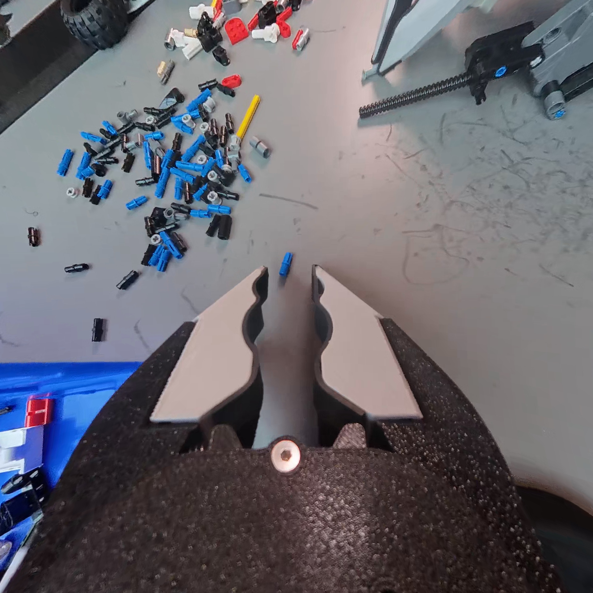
From the surface at x=553, y=434, how far is the surface at x=229, y=120? Give it in centimeters. A rough figure will do.
28
Quick check: how far is the surface at x=518, y=318 from the surface at x=557, y=226? Give it in centimeters. A rough figure will do.
6
Distance of the surface at x=350, y=256 relative to the surface at x=63, y=59? Give it in centimeters. A rough figure will do.
35
I'm trying to tell which is farther from the camera, the surface at x=350, y=256 or the surface at x=229, y=120.
surface at x=229, y=120
